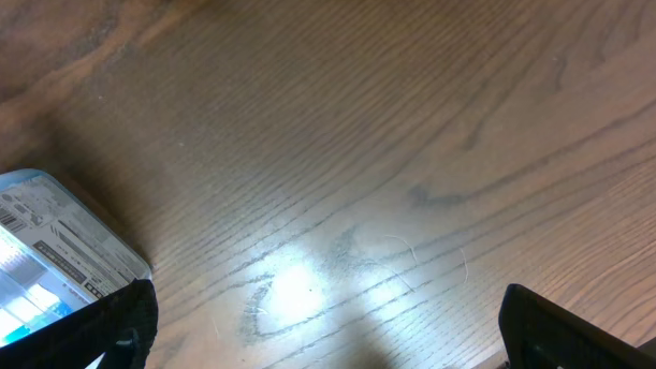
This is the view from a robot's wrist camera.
Q1. Checking: how far is the spot at [300, 11] from my camera right now? No need to be exact.
A1. 22 cm

Q2. Can you tell how far the spot at [427, 109] is from the camera? No need to be exact.
A2. 24 cm

Q3. The spot at [352, 297] is how far from the spot at [198, 191]? No need to be exact.
A3. 14 cm

Q4. What's the distance from my viewpoint to the spot at [247, 309]? No need to be exact.
A4. 27 cm

Q5. How far are the spot at [323, 159] and the spot at [427, 109] from each other? No need to be exact.
A5. 8 cm

